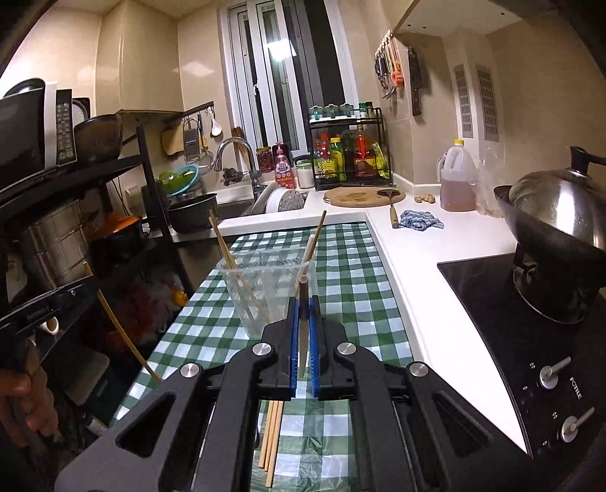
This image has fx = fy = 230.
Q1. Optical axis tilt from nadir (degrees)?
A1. around 65 degrees

